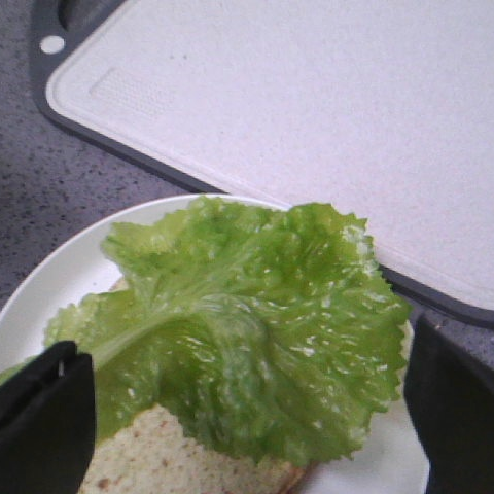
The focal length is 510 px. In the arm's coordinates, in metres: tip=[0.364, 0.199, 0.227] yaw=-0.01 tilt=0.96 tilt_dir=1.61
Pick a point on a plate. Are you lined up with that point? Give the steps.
Plate: at (391, 465)
Going straight down, the gripper lands at: (266, 443)
Gap right in the picture ≈ 0.045 m
Gap up in the picture ≈ -0.003 m
Picture right, in the arm's axes = (cos(yaw), sin(yaw)) = (cos(-0.01), sin(-0.01)) = (1.000, -0.010)
Picture up, in the arm's axes = (-sin(yaw), cos(yaw)) = (0.010, 1.000)
Move = gap right * picture right + gap up * picture up = 0.045 * (1.000, -0.010) + (-0.003) * (0.010, 1.000) = (0.045, -0.003) m
New position = tip + move = (0.364, 0.199) + (0.045, -0.003) = (0.409, 0.196) m
Length of the move = sqrt(0.045^2 + (-0.003)^2) = 0.045 m
Lined up (within 0.02 m)? 0.045 >= 0.02, so no
